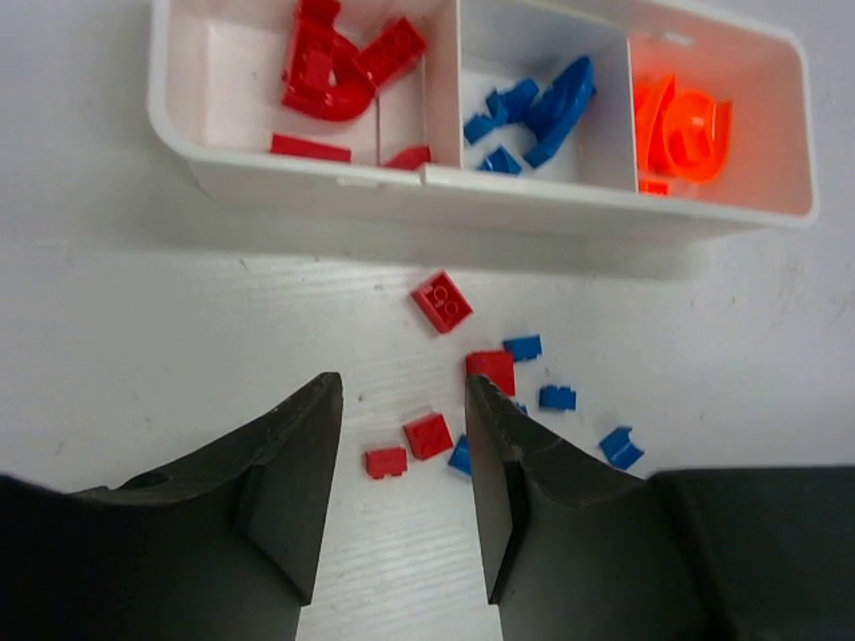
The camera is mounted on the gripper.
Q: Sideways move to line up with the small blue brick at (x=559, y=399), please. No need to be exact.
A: Right 7 centimeters.
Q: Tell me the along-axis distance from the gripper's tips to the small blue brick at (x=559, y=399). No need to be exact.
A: 5 centimeters.
